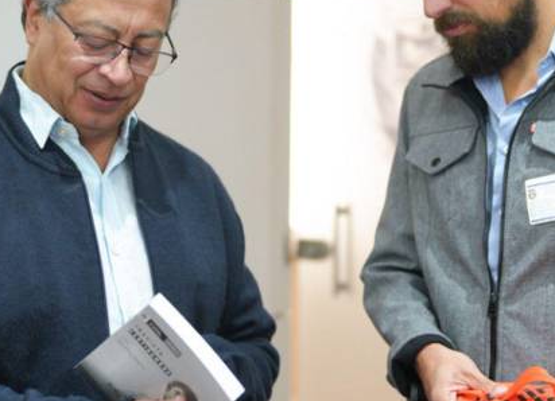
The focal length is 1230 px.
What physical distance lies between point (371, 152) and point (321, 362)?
782 millimetres

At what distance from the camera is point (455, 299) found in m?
2.00

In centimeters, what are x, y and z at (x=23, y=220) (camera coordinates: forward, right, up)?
(179, -36, -3)

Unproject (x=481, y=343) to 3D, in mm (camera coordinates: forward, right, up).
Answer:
(1962, 328, -231)

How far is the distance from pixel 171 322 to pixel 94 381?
0.72 ft

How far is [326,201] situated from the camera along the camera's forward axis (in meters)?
4.43

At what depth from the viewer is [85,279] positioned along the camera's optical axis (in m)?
1.80

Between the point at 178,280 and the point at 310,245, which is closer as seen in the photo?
the point at 178,280

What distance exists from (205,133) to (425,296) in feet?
4.22

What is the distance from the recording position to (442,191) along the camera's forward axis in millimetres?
2050

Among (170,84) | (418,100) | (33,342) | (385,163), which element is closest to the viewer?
(33,342)

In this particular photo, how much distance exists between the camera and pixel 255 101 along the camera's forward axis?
3.34 meters

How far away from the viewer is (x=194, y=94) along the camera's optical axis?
10.7ft

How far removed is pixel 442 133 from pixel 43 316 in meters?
0.74

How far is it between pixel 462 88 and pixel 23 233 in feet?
2.58

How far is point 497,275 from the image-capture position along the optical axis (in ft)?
6.46

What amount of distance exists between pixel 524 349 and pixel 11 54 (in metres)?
1.67

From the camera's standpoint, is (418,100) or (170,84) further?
(170,84)

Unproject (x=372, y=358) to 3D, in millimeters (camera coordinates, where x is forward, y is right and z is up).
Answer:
(4336, 335, -559)

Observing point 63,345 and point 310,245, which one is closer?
point 63,345

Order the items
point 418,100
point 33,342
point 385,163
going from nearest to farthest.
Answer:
point 33,342 → point 418,100 → point 385,163

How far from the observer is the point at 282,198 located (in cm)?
346

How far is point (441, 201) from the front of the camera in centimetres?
205
